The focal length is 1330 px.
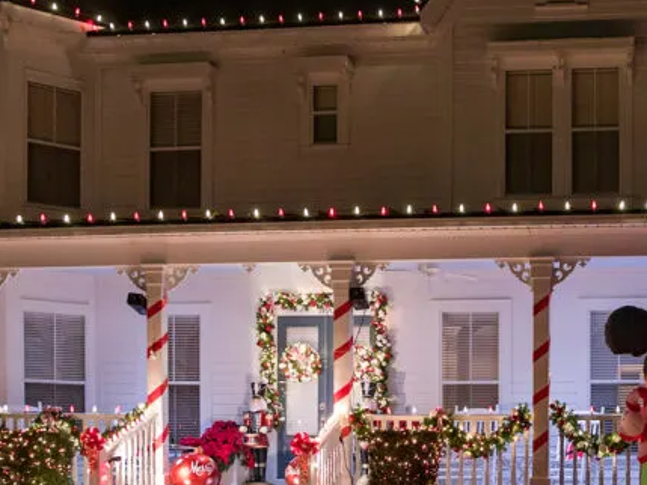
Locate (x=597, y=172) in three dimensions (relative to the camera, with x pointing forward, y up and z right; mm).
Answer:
(18316, 964, 3772)

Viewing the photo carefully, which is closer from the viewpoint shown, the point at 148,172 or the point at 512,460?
the point at 512,460

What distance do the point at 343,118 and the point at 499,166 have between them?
2.34 m

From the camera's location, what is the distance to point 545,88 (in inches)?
727

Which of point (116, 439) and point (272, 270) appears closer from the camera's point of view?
point (116, 439)

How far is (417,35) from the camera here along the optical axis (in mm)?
18790

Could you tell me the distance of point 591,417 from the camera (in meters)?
16.4

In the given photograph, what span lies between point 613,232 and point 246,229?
459 centimetres

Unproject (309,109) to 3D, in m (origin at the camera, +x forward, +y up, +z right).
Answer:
(19.11, 1.91, -0.19)

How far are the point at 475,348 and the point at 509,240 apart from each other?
3.23m

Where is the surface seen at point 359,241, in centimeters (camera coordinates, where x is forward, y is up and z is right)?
(1695, 1, 46)

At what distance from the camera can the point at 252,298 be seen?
65.1ft

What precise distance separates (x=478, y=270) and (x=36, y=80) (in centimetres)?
696

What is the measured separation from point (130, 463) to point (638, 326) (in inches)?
258

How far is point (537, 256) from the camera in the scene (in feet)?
54.4

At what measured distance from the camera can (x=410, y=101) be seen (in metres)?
18.9

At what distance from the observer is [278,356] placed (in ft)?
64.3

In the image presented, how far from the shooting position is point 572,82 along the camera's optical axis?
60.2ft

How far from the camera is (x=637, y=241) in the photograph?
16.5 metres

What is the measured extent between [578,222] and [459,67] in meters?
3.45

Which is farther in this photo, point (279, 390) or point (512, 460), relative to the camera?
point (279, 390)
